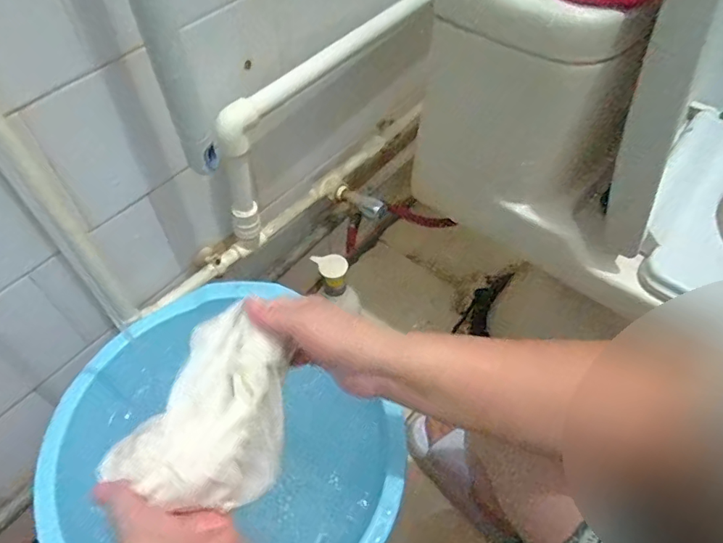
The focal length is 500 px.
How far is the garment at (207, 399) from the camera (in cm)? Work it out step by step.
Endpoints: (278, 341), (161, 507)
True size: about 15.4 cm
Size in the image = sqrt((278 - 161)^2 + (507 - 341)^2) = 203 px
Distance from the camera = focal length * true size / size in the image = 500 * 15.4 / 203 = 37.9 cm
